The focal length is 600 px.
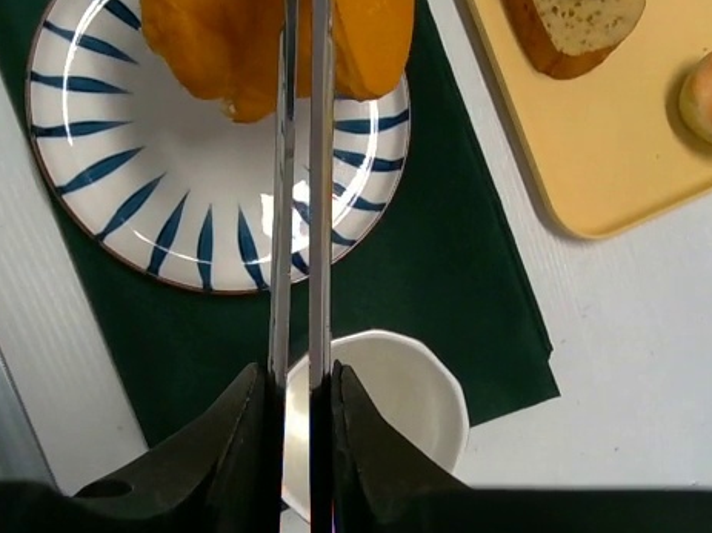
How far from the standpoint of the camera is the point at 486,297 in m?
0.35

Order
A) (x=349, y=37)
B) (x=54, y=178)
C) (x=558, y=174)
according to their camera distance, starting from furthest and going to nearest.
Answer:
(x=558, y=174), (x=54, y=178), (x=349, y=37)

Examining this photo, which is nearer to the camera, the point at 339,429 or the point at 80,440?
the point at 339,429

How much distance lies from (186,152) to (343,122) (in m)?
0.09

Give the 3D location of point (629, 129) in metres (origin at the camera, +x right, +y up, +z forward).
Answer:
(0.182, 0.091, 0.416)

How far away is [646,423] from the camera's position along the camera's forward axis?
40.7 cm

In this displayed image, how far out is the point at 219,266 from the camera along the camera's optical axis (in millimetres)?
324

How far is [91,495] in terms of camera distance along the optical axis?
0.221 feet

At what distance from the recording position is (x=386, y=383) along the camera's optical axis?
245 mm

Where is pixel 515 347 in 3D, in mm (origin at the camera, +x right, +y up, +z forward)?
(93, -48, 353)

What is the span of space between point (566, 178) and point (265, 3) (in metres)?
0.24

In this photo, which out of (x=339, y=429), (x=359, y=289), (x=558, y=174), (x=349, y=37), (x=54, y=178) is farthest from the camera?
(x=558, y=174)

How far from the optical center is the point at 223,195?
1.082 ft

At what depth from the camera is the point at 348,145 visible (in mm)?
350

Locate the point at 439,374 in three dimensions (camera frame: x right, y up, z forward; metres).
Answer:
(0.033, -0.044, 0.243)

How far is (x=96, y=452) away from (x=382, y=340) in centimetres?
18.5

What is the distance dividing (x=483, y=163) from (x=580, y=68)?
10.3cm

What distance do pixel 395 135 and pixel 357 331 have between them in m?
0.11

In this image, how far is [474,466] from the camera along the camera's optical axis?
0.37m

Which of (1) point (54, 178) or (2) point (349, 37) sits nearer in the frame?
(2) point (349, 37)

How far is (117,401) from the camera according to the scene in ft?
1.05

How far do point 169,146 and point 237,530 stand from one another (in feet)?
0.91

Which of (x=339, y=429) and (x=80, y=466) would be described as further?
(x=80, y=466)
